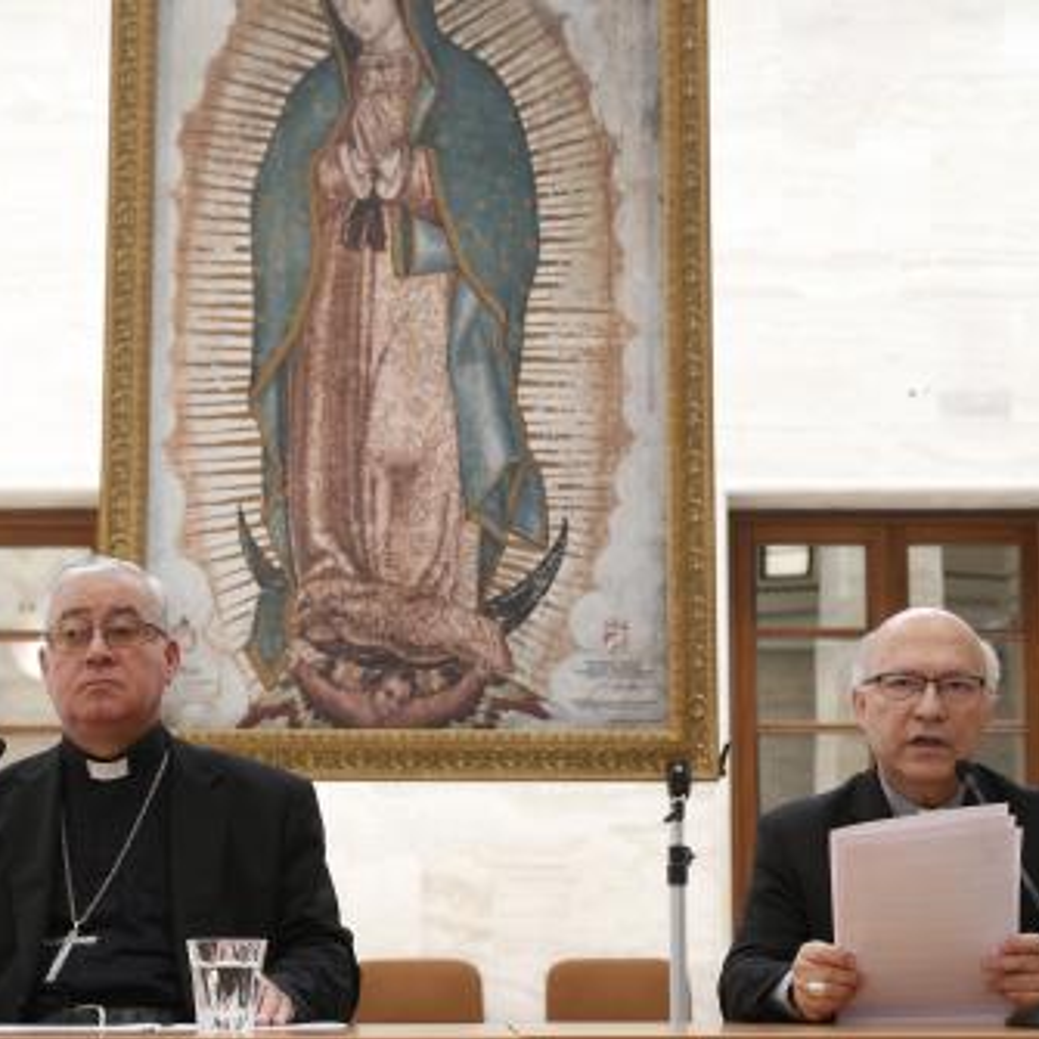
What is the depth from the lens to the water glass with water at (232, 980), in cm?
338.3
